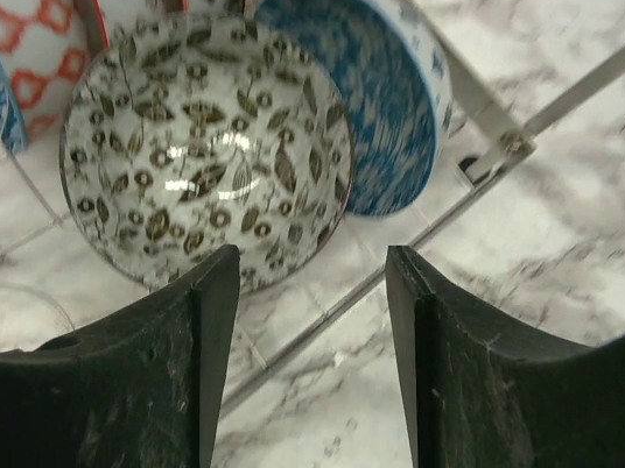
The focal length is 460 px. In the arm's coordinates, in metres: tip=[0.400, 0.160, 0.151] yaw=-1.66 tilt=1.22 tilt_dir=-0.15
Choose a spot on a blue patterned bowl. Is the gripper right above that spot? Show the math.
Blue patterned bowl: pixel (392, 156)
Where the gripper would land: (298, 270)
Offset right in the picture ≈ 0.045 m
Offset up in the picture ≈ 0.057 m
Picture right, in the arm's axes = (cos(yaw), sin(yaw)) = (cos(-1.66), sin(-1.66)) = (-0.089, -0.996)
Picture up, in the arm's axes = (-sin(yaw), cos(yaw)) = (0.996, -0.089)
Move = offset right · picture right + offset up · picture up = 0.045 · (-0.089, -0.996) + 0.057 · (0.996, -0.089) = (0.053, -0.050) m
Goal = tip + move = (0.400, 0.160) + (0.053, -0.050) = (0.453, 0.110) m
Length of the move = √(0.053² + (-0.050)²) = 0.073 m
Lined up (within 0.02 m)? 0.073 ≥ 0.02, so no
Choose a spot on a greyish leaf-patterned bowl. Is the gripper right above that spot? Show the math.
Greyish leaf-patterned bowl: pixel (208, 136)
Where the gripper would land: (298, 270)
Offset right in the picture ≈ -0.043 m
Offset up in the picture ≈ 0.069 m
Picture right, in the arm's axes = (cos(yaw), sin(yaw)) = (cos(-1.66), sin(-1.66)) = (-0.089, -0.996)
Picture up, in the arm's axes = (-sin(yaw), cos(yaw)) = (0.996, -0.089)
Move = offset right · picture right + offset up · picture up = -0.043 · (-0.089, -0.996) + 0.069 · (0.996, -0.089) = (0.073, 0.037) m
Goal = tip + move = (0.400, 0.160) + (0.073, 0.037) = (0.473, 0.197) m
Length of the move = √(0.073² + 0.037²) = 0.082 m
Lined up (within 0.02 m)? 0.082 ≥ 0.02, so no
